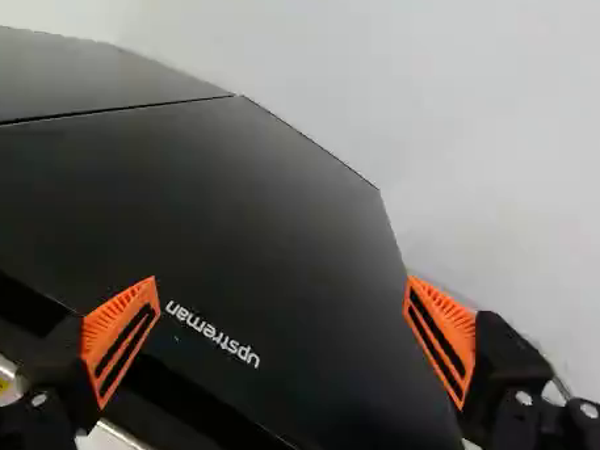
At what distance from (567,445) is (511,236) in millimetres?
941

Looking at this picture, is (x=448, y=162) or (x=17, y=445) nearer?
(x=17, y=445)

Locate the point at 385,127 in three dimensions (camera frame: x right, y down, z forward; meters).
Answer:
(0.223, -0.256, 0.837)

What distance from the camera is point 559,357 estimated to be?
102.8cm

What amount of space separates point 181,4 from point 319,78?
0.41 metres

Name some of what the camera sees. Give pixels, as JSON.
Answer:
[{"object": "door", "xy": [227, 202]}]

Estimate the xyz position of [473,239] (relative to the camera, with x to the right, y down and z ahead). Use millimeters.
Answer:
(489, 40, 926)

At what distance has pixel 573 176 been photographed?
2.713ft

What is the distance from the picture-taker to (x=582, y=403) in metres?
0.11

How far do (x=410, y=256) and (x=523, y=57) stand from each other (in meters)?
0.57

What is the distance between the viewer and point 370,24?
75.0 centimetres

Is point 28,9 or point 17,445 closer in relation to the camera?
point 17,445

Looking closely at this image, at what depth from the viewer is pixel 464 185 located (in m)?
0.87

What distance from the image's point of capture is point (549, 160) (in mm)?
820

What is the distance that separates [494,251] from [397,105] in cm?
50.0

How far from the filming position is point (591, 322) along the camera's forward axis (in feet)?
3.19

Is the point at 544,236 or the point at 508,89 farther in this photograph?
the point at 544,236

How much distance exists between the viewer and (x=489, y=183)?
2.817 ft
